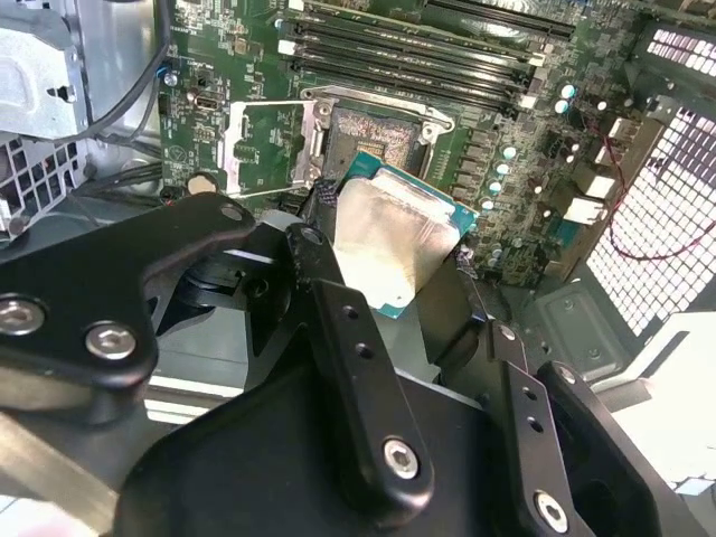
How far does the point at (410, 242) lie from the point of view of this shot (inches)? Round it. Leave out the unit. 6
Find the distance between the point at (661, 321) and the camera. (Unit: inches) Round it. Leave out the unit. 9
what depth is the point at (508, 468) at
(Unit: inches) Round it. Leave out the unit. 3
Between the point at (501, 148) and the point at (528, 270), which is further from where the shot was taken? point at (528, 270)
